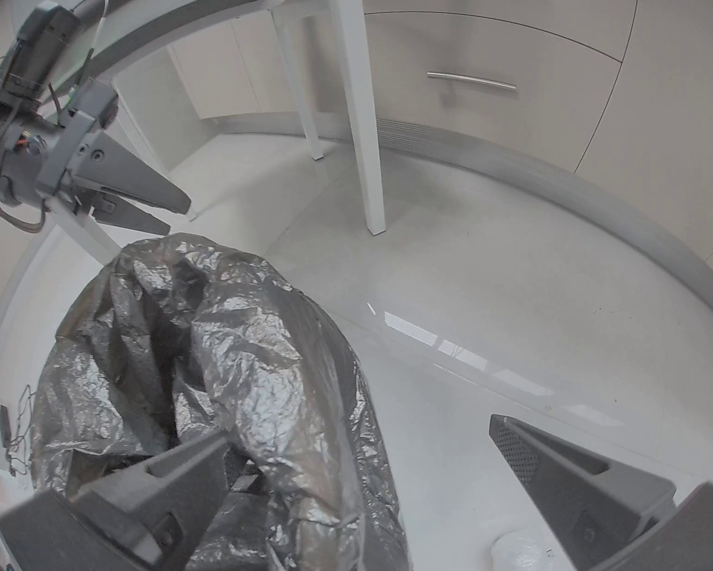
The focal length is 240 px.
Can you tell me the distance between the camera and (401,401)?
28.2 cm

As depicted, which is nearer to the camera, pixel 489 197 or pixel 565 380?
pixel 565 380

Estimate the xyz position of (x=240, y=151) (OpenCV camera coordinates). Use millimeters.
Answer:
(-406, -467, 735)

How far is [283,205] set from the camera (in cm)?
52.3

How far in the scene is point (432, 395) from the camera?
0.917 feet

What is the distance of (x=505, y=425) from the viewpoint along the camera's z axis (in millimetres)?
72

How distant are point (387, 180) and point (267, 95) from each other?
0.451 metres

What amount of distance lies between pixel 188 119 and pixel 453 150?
1.000 meters

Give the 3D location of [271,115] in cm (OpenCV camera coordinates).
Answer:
(-29.3, -57.7, 69.4)

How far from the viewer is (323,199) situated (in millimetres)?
512

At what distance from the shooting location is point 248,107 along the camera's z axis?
0.635 metres

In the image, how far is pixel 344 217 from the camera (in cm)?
47.2

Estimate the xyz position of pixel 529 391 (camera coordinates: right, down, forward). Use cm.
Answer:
(23.4, 14.2, 25.8)

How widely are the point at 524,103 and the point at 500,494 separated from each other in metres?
0.589

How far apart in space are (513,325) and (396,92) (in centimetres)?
49.2

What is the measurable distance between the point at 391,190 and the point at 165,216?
2.199 feet

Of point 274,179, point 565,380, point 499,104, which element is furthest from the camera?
point 274,179

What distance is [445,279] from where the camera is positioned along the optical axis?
36.8 cm

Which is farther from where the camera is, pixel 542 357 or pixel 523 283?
pixel 523 283

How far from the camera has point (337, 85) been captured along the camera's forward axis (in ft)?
1.506

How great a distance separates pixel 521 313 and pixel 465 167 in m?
0.395

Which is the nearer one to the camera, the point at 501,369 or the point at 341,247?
the point at 501,369

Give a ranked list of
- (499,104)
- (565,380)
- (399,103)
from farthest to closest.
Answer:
(399,103) → (499,104) → (565,380)
